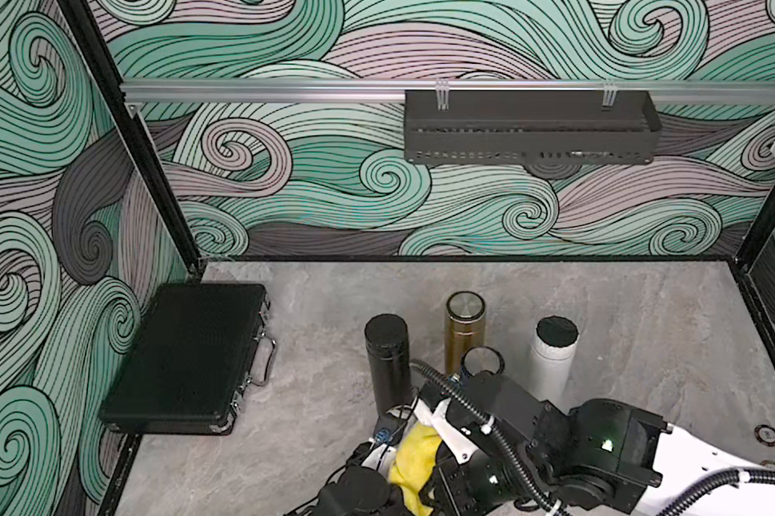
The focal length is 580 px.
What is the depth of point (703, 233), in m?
1.24
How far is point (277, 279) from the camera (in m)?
1.21
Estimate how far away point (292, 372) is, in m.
1.06
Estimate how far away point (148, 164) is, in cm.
106.7
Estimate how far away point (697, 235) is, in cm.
124.4
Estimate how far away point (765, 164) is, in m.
1.11
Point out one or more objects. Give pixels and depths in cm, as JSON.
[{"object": "black hard case", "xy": [196, 345], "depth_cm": 102.3}]
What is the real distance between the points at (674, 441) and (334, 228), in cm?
92.7
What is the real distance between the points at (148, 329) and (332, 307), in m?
0.33
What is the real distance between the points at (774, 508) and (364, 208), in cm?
93.1
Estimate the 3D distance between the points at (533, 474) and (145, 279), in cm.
90.5
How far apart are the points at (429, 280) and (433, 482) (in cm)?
63.6
